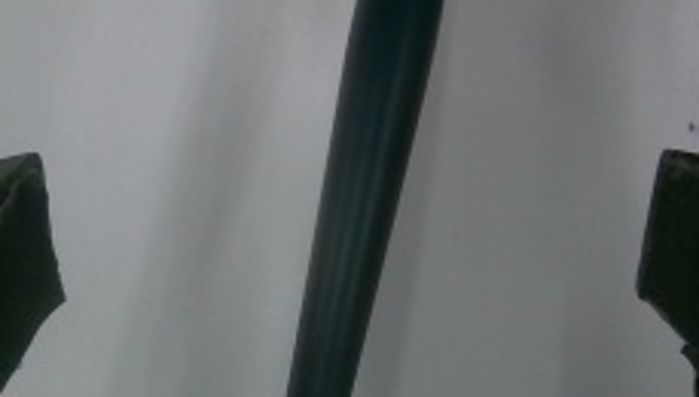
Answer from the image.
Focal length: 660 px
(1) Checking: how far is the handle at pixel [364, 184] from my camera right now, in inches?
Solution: Depth: 4.7 in.
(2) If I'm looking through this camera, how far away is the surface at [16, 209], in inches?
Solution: Its depth is about 3.1 in.
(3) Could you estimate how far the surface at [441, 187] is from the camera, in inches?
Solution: Somewhere near 7.3 in.
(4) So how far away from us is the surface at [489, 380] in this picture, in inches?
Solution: 7.0 in from the camera.
